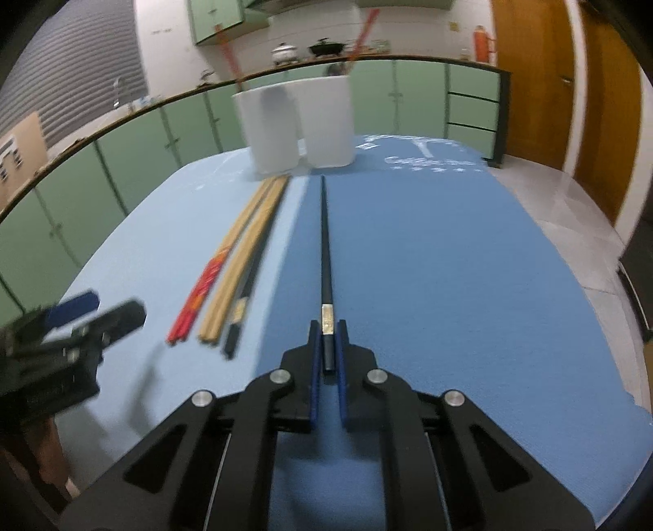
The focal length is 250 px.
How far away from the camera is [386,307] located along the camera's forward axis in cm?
14.5

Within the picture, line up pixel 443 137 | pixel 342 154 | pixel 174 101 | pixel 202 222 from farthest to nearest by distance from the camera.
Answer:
pixel 443 137 > pixel 174 101 > pixel 342 154 > pixel 202 222

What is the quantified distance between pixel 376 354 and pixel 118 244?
0.350 m

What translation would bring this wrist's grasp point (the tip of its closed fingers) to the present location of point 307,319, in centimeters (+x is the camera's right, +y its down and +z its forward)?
(-1.3, -0.6, 1.6)

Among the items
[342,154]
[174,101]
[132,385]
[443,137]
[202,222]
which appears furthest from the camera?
[443,137]

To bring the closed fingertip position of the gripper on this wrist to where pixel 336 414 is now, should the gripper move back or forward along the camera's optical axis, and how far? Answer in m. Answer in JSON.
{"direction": "back", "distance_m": 0.027}

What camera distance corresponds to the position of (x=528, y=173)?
56.11 inches

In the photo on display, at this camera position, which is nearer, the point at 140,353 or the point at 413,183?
the point at 140,353

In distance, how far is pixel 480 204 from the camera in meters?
0.217

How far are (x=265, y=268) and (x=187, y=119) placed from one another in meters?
1.763

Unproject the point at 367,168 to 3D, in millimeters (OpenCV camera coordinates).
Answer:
(51, -125, 296)

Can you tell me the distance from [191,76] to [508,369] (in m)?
2.807

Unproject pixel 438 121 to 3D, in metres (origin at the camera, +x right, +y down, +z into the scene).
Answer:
(0.781, -1.028, 1.421)

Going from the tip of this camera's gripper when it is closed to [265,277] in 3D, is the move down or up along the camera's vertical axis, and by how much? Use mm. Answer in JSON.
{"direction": "up", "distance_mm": 29}

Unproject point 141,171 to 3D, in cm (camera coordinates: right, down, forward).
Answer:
(-111.1, -56.9, 110.0)

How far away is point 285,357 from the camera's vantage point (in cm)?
9.2

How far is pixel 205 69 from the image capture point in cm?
172.3

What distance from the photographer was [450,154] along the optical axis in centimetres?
32.2

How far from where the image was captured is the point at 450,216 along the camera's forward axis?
0.205 metres

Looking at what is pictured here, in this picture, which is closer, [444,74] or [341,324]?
[341,324]

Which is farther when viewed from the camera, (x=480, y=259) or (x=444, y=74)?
(x=444, y=74)

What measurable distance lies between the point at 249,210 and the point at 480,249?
21.8 centimetres

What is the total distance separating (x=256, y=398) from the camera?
0.215 feet

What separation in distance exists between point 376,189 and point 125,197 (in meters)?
1.496

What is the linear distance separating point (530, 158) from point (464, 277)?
260.3cm

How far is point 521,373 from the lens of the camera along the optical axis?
3.81 inches

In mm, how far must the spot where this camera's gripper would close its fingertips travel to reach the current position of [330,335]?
7
